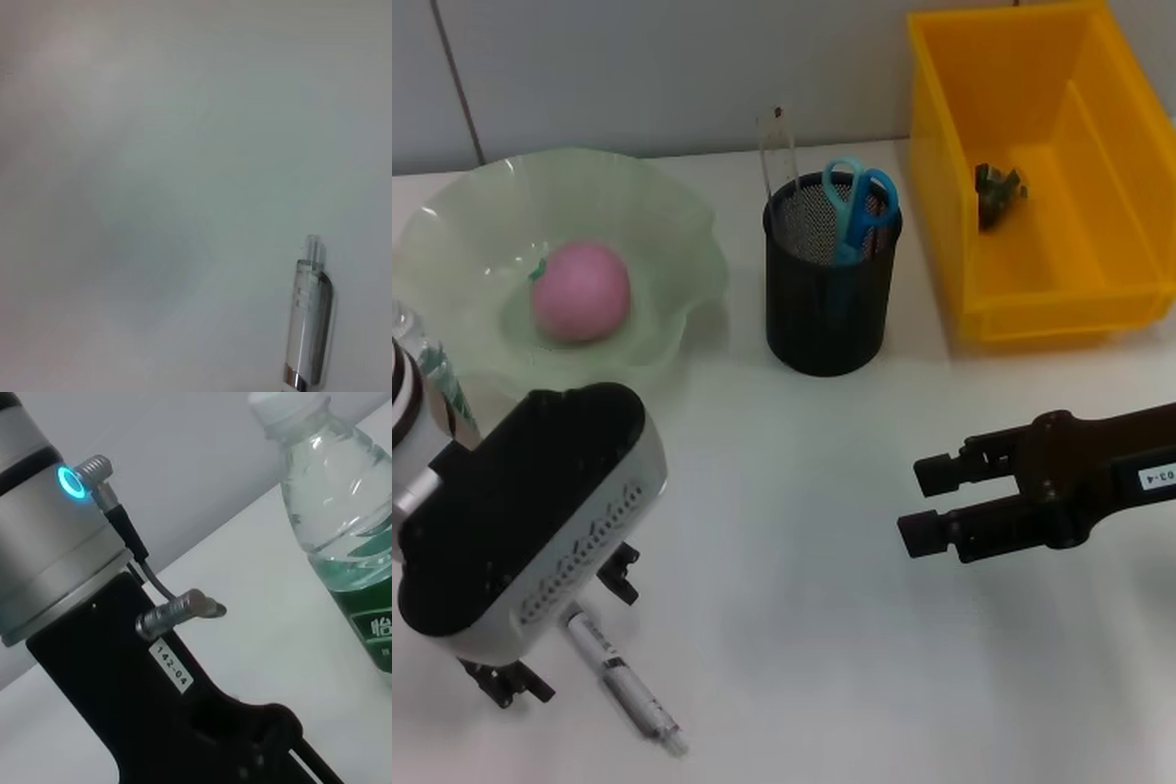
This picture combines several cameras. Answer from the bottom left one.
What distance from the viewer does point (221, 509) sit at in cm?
86.0

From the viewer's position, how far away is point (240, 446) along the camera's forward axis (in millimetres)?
845

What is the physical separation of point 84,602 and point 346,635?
0.267 metres

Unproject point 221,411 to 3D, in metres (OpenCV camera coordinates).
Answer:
(0.023, -0.160, 0.830)

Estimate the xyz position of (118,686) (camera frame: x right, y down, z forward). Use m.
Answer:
(-0.028, 0.035, 0.327)

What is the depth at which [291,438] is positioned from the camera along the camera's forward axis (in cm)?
39.5

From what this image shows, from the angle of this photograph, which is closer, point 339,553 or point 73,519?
point 73,519

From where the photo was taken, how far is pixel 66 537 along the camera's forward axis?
0.317 m

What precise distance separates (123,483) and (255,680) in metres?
0.318

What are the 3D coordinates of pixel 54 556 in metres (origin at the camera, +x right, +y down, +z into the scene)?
(-0.048, -0.011, 0.314)

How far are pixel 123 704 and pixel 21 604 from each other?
0.051m

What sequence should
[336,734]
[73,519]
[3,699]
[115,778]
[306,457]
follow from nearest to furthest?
[73,519] < [306,457] < [336,734] < [115,778] < [3,699]

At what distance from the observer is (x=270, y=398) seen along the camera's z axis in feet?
1.258

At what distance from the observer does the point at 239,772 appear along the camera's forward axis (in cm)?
32.4

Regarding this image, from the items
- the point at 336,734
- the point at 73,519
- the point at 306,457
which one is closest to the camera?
the point at 73,519

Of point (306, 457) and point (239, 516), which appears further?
point (239, 516)

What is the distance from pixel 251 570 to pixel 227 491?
158 millimetres

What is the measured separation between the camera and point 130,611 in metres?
0.326

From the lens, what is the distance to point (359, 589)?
40.9 cm

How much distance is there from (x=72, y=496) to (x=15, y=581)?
0.118 ft

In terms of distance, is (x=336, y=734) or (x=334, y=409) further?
(x=334, y=409)

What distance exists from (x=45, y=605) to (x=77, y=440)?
1.681 feet

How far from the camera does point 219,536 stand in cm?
82.0
